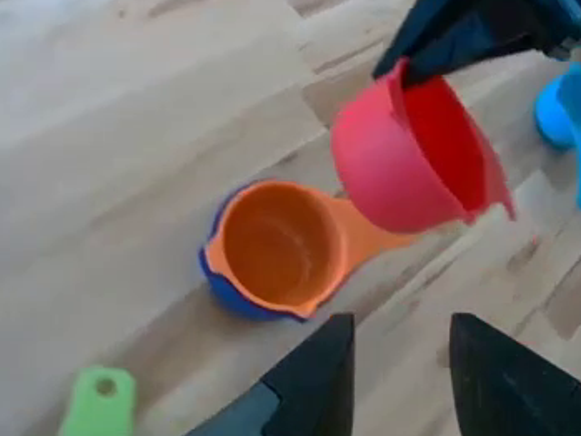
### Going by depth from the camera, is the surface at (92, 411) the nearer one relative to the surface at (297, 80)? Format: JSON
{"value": true}

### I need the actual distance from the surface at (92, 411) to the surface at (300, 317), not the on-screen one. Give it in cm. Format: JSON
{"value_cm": 12.0}

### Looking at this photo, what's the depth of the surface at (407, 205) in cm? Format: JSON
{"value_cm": 22.2}

